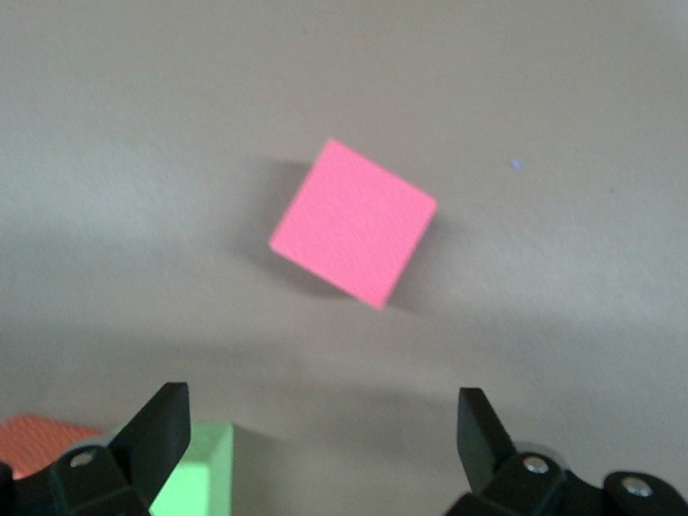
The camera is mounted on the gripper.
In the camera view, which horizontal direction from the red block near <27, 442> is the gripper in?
right
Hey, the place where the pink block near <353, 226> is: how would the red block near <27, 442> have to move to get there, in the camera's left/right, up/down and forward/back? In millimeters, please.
right 163, then up 108, then back 12
